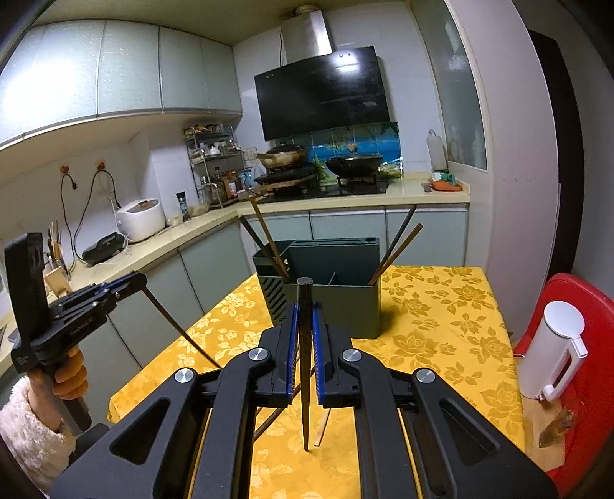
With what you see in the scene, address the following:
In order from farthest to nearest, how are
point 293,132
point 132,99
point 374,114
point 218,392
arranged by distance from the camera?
point 293,132 → point 374,114 → point 132,99 → point 218,392

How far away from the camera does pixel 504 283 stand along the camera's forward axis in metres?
0.63

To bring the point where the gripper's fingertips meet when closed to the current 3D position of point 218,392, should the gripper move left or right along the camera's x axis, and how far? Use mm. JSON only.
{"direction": "left", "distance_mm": 27}

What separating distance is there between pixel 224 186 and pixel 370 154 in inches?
38.36

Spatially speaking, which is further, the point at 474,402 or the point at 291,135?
the point at 291,135

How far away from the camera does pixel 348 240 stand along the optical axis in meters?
0.40

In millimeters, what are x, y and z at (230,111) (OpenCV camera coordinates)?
(-544, -1034, 1451)

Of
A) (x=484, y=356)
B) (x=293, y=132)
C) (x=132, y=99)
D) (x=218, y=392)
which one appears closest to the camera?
(x=218, y=392)

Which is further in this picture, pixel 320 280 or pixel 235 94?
pixel 235 94

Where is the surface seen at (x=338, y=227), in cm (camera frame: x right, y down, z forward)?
(15.8, -11.8, 109.9)

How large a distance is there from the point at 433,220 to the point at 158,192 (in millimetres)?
1477

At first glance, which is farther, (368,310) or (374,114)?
(374,114)

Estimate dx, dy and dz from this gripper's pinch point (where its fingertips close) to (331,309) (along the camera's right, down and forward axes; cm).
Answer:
(4.3, 6.0, 25.6)

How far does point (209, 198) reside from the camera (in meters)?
1.45

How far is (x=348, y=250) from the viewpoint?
0.38 metres

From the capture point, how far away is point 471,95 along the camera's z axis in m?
0.53

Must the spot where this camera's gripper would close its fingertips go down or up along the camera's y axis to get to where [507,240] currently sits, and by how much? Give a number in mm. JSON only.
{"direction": "up", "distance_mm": 77}

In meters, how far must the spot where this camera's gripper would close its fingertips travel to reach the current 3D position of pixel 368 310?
0.26

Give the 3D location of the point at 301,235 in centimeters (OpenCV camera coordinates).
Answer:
(-1.8, -8.2, 119.2)

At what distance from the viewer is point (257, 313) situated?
0.52 meters

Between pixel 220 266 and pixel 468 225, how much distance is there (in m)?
1.22

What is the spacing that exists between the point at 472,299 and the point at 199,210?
145.0cm

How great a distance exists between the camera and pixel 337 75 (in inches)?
44.50

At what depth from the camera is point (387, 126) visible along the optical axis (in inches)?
50.37

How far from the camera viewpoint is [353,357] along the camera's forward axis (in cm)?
7.5

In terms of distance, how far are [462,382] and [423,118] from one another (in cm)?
146.7

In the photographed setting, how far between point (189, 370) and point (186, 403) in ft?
0.04
